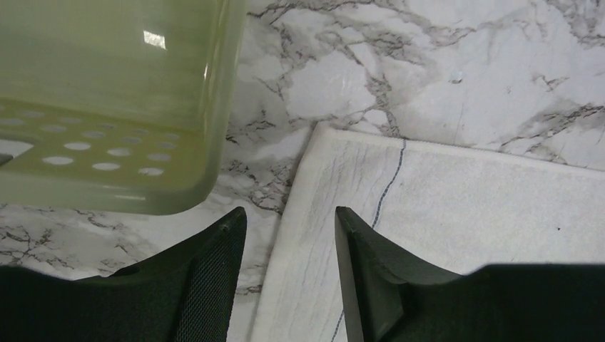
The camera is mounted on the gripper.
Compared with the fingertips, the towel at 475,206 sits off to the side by 6 inches to the right.
